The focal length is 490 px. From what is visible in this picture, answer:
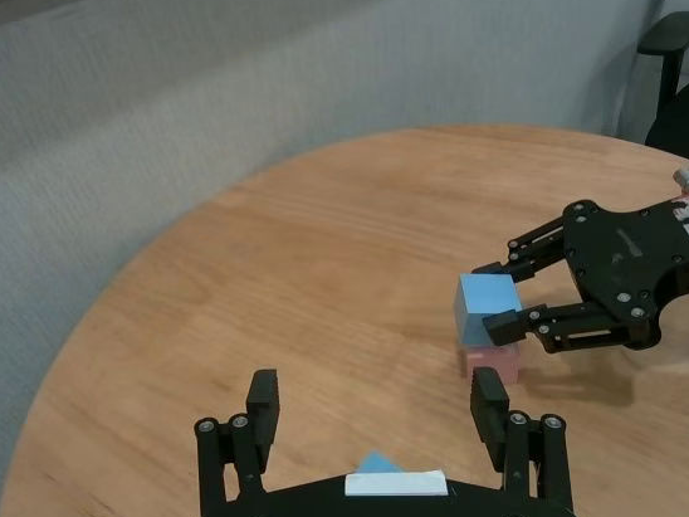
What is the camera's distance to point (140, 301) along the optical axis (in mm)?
420

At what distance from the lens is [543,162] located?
0.473 metres

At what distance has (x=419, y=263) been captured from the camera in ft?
1.310

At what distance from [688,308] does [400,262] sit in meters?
0.201

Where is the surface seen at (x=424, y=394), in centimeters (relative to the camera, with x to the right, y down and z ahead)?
(5.0, 8.5, 31.2)

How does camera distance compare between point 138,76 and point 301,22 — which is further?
point 301,22

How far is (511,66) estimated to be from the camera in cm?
83.2

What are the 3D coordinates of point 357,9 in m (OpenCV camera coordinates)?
(0.015, -0.286, 0.558)

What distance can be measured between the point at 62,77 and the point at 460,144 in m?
0.373

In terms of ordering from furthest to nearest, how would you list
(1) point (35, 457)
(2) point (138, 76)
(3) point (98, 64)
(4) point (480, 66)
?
(4) point (480, 66) > (2) point (138, 76) > (3) point (98, 64) > (1) point (35, 457)

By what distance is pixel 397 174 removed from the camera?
0.500m

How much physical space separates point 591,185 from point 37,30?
46.6 cm

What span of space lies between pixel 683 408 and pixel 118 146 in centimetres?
46.2

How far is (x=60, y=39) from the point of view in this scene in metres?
0.371

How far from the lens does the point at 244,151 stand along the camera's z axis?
0.531 metres

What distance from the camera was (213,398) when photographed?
33.6cm

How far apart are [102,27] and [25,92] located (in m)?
0.079

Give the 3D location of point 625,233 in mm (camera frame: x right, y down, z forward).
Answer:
(145, -13, 253)

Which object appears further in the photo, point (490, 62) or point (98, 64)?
point (490, 62)

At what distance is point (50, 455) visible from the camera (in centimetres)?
32.2

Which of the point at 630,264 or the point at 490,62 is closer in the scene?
the point at 630,264

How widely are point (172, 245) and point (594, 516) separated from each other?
0.392 meters

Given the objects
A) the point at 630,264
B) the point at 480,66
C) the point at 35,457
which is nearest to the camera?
the point at 630,264
